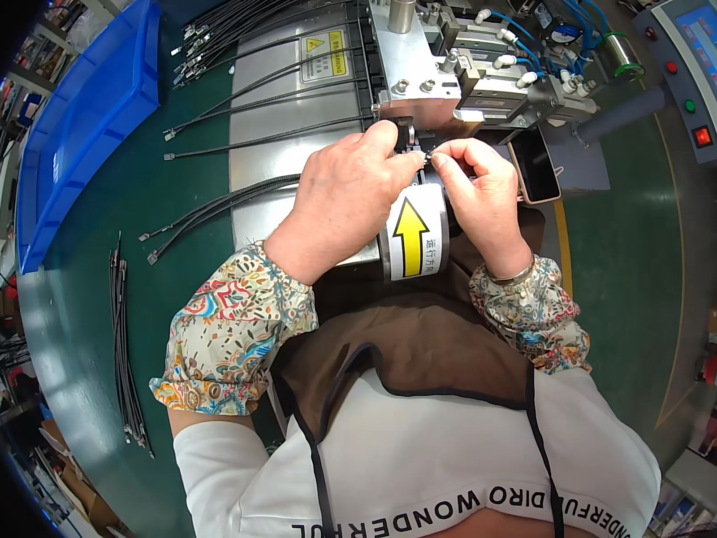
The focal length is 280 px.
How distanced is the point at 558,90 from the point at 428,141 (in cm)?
18.4

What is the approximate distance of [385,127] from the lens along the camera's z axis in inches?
7.31

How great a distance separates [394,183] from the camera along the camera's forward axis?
18.1 cm

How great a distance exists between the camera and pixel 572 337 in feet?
0.79

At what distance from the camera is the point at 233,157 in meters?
0.26

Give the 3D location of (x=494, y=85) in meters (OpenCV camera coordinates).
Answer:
(0.133, -0.188, 0.209)

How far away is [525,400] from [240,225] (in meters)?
0.31

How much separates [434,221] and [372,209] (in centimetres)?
7.9

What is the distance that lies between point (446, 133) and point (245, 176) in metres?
0.21

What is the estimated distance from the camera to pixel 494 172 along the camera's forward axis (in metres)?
0.20

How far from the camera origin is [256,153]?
26.1 cm

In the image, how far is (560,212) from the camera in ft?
3.44

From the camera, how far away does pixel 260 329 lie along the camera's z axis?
21.3 cm

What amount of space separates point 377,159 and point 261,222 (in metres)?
0.14

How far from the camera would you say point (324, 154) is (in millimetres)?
185

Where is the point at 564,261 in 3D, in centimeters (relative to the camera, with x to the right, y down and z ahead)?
(99.1, -3.0, 106.7)

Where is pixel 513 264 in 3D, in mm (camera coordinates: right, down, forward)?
(141, -3, 223)

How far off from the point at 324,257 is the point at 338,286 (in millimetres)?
321
